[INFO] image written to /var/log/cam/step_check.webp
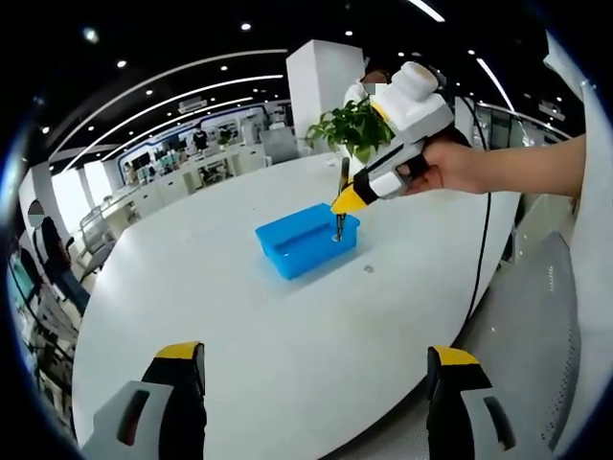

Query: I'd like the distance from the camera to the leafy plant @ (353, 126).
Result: about 59.2 centimeters
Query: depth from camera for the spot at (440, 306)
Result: about 25.2 centimeters
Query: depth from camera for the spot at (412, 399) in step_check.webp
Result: about 15.9 centimeters
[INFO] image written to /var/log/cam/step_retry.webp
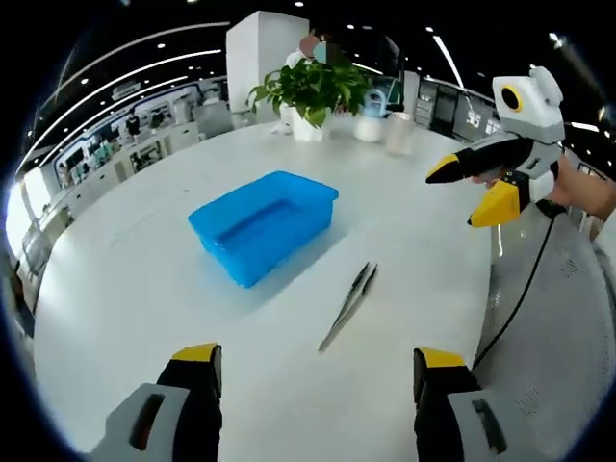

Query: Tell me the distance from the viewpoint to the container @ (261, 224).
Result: about 29.3 centimeters
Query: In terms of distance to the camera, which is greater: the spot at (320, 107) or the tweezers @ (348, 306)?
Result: the spot at (320, 107)
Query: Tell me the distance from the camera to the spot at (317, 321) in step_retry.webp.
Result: about 19.0 centimeters
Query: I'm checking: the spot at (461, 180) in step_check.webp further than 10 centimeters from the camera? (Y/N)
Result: Y
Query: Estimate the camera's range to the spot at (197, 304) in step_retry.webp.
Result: about 19.5 centimeters
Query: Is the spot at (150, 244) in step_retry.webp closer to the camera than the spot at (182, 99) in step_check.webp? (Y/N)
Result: Y
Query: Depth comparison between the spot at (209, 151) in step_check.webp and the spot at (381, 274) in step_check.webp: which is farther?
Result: the spot at (209, 151) in step_check.webp
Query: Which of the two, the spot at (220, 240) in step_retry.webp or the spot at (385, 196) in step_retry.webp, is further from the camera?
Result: the spot at (385, 196) in step_retry.webp
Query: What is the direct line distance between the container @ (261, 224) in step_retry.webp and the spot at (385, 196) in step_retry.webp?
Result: about 23.3 centimeters
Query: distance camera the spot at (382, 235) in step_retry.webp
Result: about 28.4 centimeters
